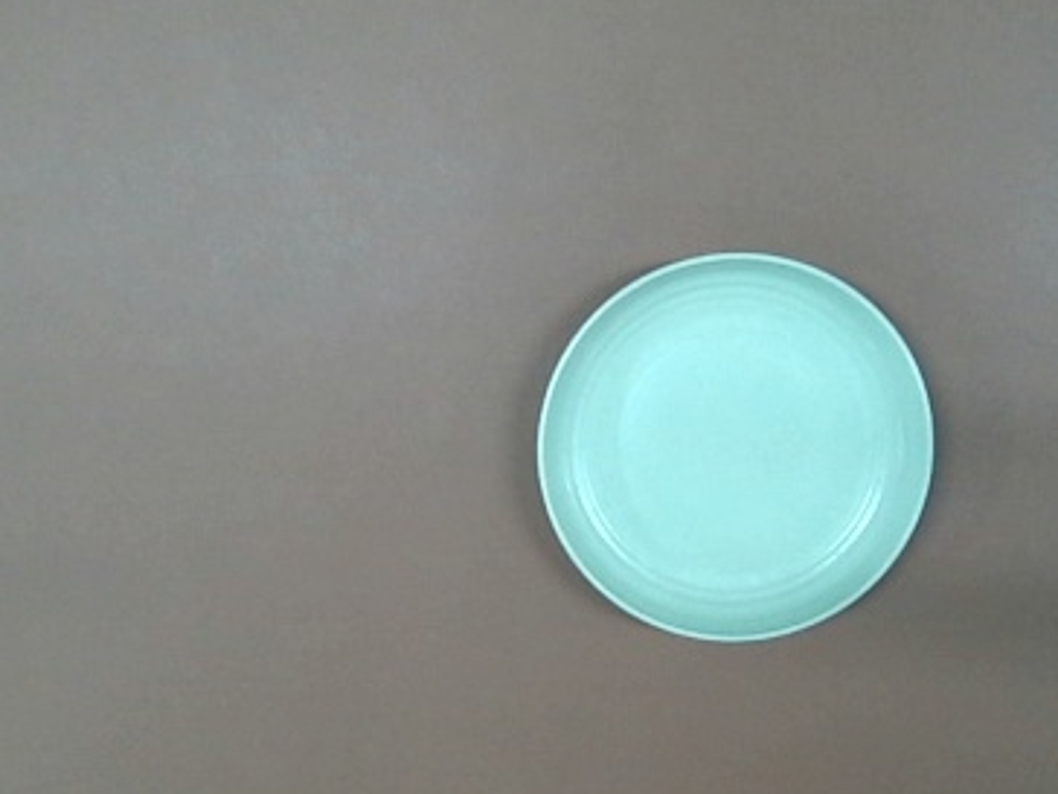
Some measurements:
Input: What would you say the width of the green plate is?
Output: About 19.9 centimeters across.
